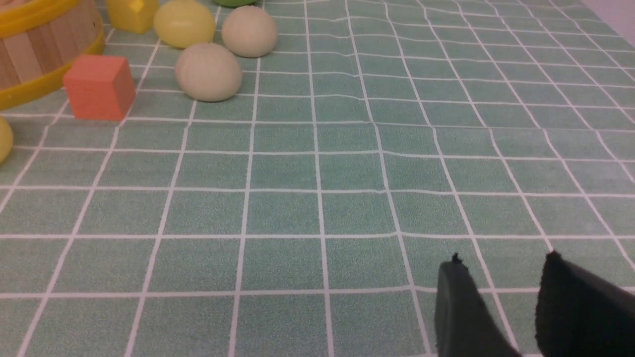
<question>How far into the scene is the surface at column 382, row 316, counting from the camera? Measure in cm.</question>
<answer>23.6 cm</answer>
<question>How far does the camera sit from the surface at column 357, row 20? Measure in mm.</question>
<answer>494 mm</answer>
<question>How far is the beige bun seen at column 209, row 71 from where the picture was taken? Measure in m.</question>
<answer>0.348 m</answer>
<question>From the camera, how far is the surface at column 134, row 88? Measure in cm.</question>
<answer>35.6 cm</answer>
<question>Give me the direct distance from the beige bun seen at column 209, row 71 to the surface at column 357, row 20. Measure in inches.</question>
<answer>8.4 in</answer>
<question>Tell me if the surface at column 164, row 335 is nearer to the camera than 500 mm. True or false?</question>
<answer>true</answer>
